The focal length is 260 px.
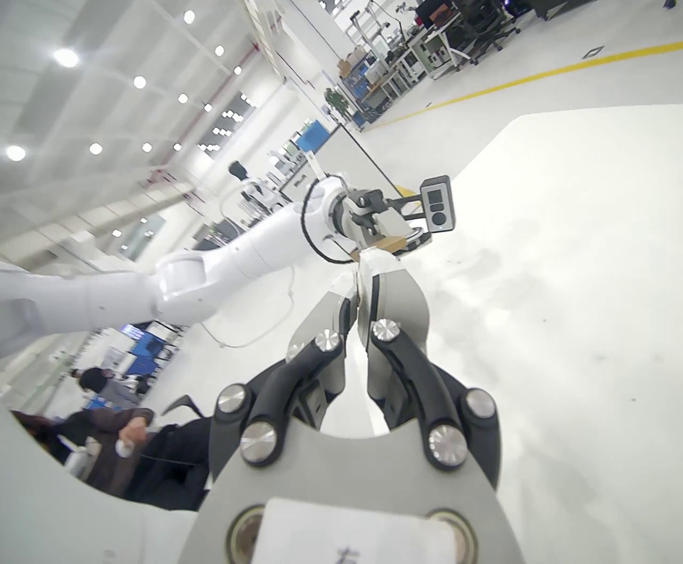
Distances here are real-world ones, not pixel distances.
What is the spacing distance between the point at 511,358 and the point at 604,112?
444 millimetres

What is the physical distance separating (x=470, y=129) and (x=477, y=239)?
8.809 feet

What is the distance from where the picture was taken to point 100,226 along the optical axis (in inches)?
175.49

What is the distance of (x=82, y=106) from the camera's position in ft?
10.125

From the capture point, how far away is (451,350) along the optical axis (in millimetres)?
339

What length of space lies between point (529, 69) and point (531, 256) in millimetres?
3302

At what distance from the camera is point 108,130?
3751 mm

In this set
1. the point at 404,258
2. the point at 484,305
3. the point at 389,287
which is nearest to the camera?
the point at 389,287

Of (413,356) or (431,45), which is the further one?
(431,45)

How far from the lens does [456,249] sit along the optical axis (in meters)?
0.451

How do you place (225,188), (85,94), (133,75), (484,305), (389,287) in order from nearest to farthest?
(389,287), (484,305), (85,94), (133,75), (225,188)

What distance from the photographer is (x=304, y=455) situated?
60 millimetres

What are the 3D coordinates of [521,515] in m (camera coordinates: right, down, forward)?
(0.148, 0.206, 0.190)

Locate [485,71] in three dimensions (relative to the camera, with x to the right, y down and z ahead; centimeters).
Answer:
(196.9, -273.7, 335.7)

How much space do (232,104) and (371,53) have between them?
3.272 m

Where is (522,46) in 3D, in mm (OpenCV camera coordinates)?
(2264, -2810, 2957)

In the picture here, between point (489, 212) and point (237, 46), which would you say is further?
point (237, 46)

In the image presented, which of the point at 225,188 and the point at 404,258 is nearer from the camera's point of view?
the point at 404,258

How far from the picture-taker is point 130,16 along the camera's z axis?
2753 mm

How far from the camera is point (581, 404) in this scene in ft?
0.671

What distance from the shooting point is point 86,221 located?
14.147 feet

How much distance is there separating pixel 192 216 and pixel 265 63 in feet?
12.850

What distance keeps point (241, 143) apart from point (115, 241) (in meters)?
3.482
